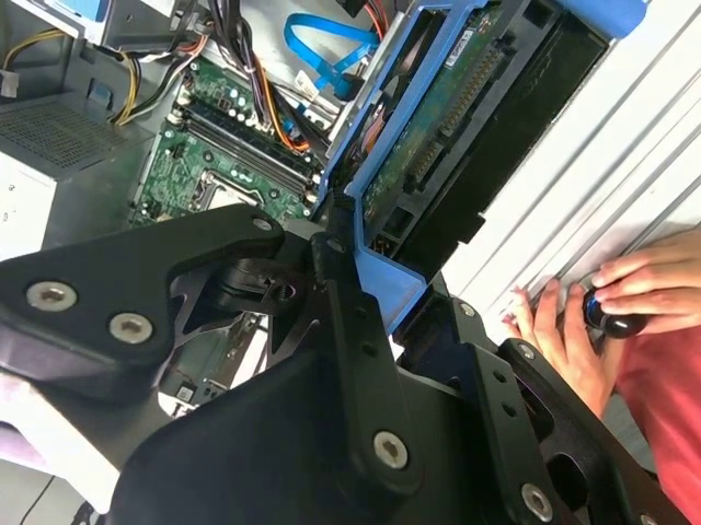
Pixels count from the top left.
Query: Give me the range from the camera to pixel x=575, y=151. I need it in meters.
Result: 0.425 m
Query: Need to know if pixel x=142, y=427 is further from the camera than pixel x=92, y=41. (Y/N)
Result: N
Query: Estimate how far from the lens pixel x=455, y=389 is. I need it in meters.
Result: 0.097 m
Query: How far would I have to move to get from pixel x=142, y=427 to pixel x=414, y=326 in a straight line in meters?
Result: 0.087 m
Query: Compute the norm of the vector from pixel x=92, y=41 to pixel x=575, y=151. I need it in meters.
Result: 0.414 m
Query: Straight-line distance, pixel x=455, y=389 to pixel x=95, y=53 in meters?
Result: 0.472 m
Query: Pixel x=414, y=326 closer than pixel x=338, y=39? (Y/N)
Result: Y
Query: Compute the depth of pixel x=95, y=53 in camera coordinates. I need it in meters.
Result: 0.412 m
